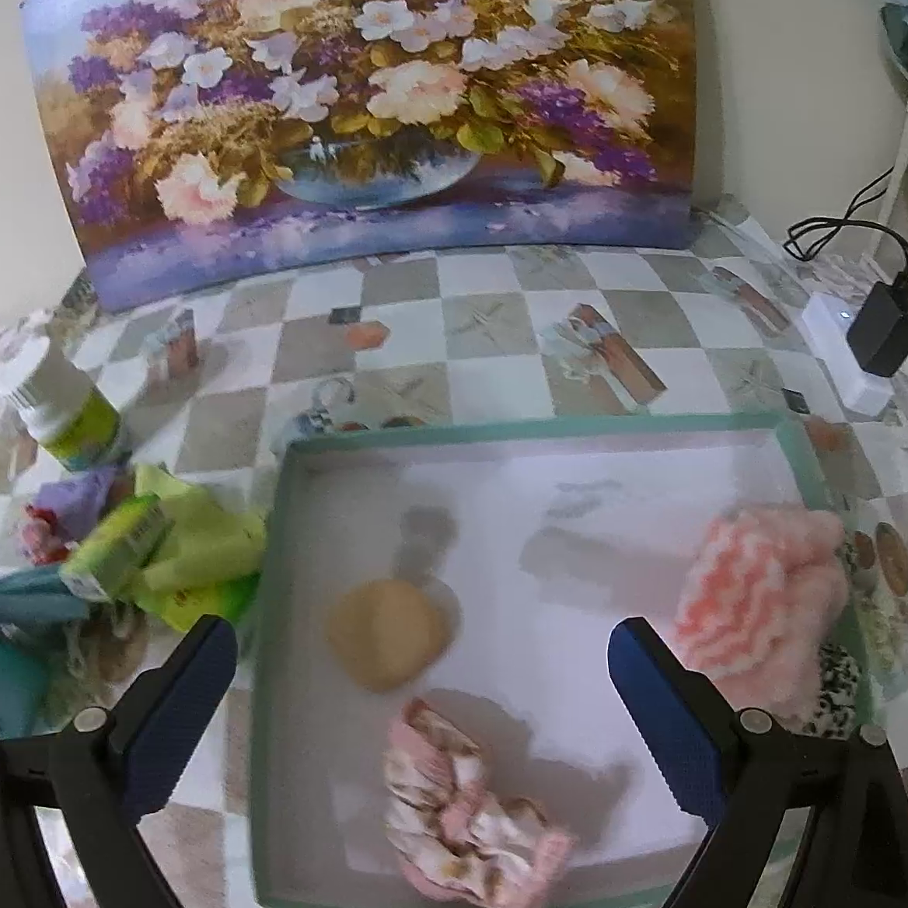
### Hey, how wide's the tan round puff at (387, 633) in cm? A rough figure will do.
5 centimetres.

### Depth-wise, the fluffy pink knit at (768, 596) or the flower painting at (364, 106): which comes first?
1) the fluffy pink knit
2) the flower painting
1) the fluffy pink knit

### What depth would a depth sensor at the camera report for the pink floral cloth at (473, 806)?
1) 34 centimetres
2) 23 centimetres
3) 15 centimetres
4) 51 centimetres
3) 15 centimetres

